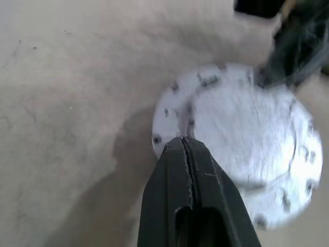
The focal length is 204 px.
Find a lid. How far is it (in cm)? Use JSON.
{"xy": [246, 139], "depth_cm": 10.8}
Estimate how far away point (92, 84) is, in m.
0.151
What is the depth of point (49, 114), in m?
0.132
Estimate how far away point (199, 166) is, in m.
0.069
